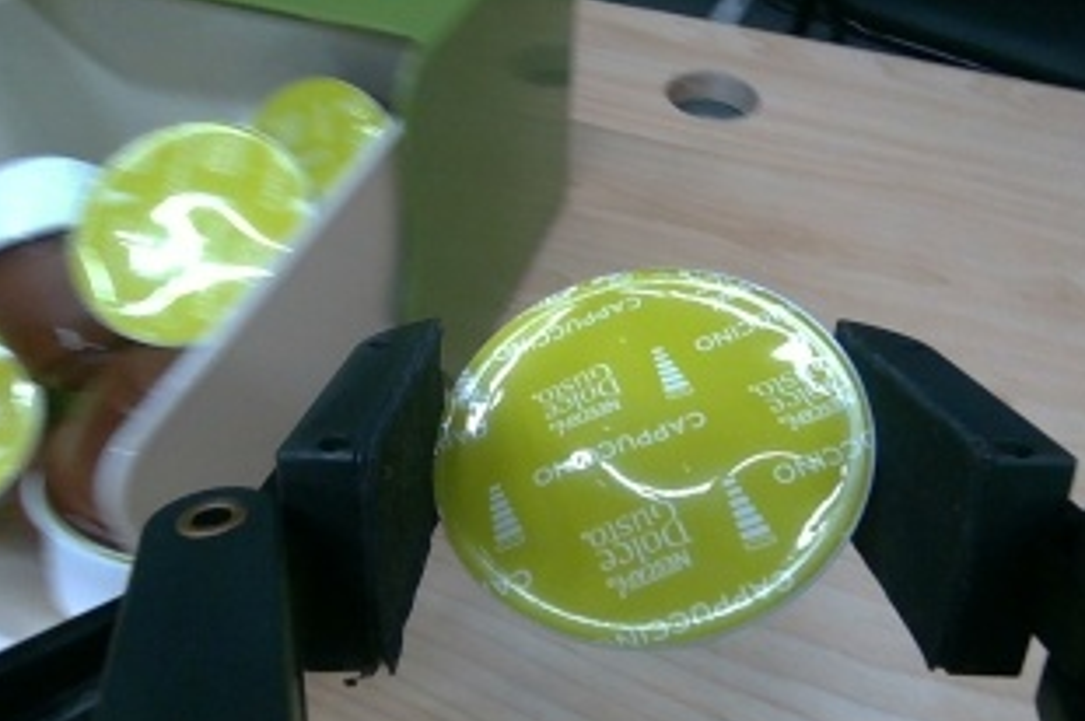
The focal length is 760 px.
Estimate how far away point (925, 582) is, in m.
0.074
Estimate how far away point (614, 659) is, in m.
0.207
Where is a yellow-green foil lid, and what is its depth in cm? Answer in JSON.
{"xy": [656, 449], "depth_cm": 7.8}
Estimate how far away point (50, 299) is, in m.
0.171
